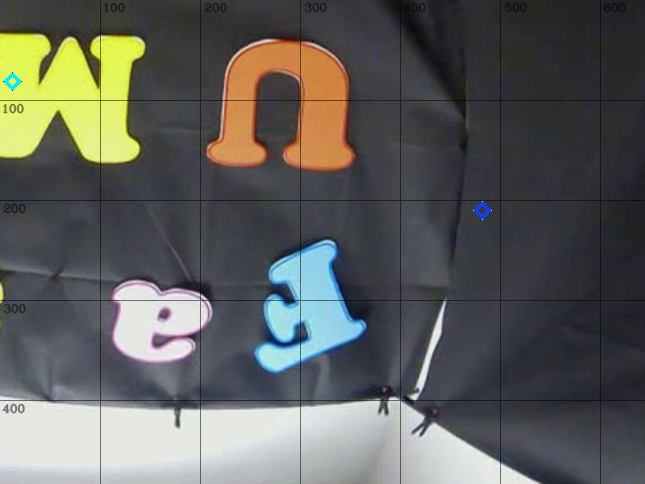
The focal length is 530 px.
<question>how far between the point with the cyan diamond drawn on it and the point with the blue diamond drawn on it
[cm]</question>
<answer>103.1 cm.</answer>
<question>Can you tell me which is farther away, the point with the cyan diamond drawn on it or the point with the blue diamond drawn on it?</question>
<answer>The point with the blue diamond drawn on it.</answer>
